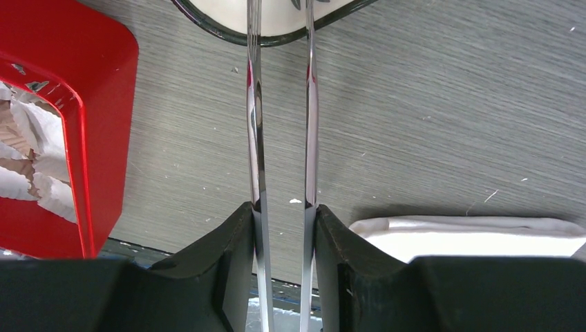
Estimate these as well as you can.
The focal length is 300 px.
how far away is pixel (468, 33) from the camera in this shot
Answer:
It's about 5.6 inches away.
how far away is pixel (408, 254) from the camera in this shot
Answer:
It's about 10.4 inches away.
how far away is pixel (462, 271) from the camera in this shot
Answer:
It's about 1.3 inches away.
how far away is pixel (339, 50) from the camera in this shot
Answer:
It's about 6.2 inches away.
how far away is pixel (202, 227) from the camera in this shot
Answer:
It's about 13.0 inches away.
